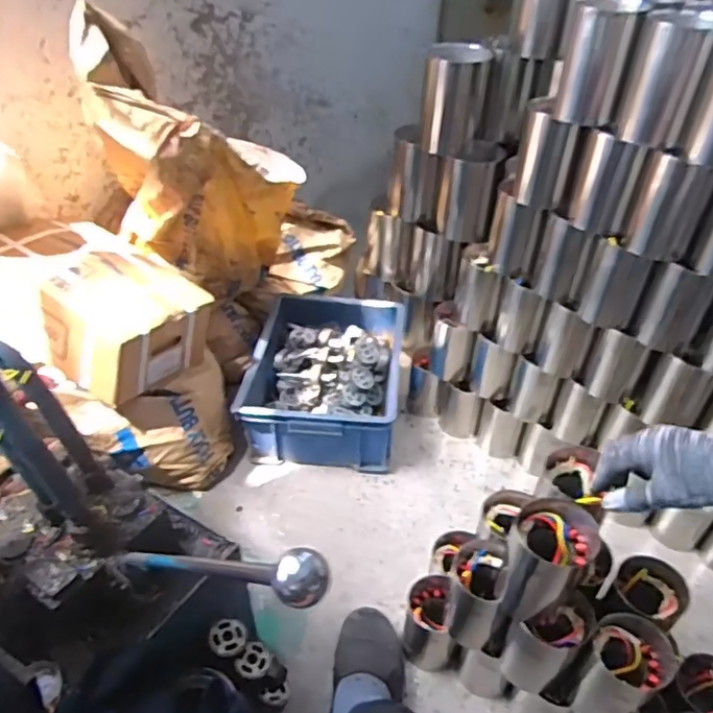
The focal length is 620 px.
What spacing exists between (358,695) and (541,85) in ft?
3.557

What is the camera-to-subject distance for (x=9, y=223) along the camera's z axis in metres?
1.088

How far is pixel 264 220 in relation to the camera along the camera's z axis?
118.3cm

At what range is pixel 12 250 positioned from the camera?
1023 mm

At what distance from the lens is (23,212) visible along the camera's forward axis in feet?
3.600

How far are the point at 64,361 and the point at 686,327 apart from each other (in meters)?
0.969

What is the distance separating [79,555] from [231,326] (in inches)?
30.58

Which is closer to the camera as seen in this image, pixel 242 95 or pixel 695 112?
pixel 695 112

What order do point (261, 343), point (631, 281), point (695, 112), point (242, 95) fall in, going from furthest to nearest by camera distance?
point (242, 95)
point (261, 343)
point (631, 281)
point (695, 112)

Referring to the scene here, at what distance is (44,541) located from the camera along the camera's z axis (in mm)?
661

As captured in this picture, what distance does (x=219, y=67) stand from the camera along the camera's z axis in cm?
149.4

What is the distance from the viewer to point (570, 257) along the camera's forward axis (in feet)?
3.160

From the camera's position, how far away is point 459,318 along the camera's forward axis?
1175 millimetres

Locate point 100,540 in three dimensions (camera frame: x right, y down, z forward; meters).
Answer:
(-0.277, 0.204, 0.650)

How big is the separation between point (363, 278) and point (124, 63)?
0.716 metres

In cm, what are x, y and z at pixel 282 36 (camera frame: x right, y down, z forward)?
(-18.3, -77.2, 162.8)

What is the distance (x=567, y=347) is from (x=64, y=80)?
3.361 ft

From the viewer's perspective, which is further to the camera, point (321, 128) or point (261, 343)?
point (321, 128)

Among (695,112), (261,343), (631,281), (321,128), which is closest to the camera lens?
(695,112)

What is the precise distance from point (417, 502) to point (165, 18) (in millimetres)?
1086

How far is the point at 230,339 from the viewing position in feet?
4.462

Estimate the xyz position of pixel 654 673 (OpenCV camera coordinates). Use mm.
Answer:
(352, 379, 688)
